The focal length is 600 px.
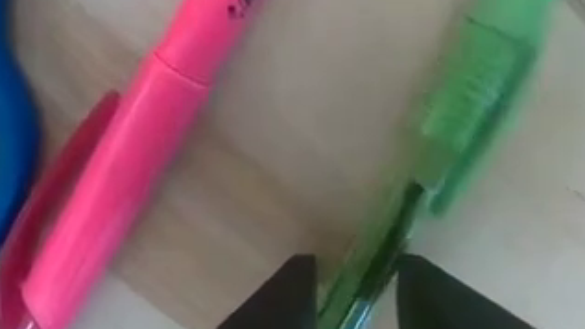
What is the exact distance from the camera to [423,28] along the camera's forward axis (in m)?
0.10

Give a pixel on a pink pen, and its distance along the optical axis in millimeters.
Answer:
(176, 80), 94 millimeters

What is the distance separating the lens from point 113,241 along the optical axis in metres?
0.10

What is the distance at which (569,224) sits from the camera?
0.356 feet

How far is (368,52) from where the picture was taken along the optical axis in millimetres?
100

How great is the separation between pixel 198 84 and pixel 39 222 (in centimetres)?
3.7

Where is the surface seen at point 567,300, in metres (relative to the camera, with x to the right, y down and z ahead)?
(0.053, 0.026, 0.113)

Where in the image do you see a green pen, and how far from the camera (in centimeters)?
(473,117), 9.8 centimeters

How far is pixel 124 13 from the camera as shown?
0.322 feet

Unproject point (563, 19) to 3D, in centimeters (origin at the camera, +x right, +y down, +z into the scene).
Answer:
(4.4, -2.4, 9.8)

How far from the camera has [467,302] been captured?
8.4 cm

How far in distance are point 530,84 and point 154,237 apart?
0.07 meters

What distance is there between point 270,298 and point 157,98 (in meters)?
0.04

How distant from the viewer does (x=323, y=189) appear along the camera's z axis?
4.21 inches

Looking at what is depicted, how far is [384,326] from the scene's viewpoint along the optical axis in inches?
4.55

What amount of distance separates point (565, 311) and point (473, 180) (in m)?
0.03
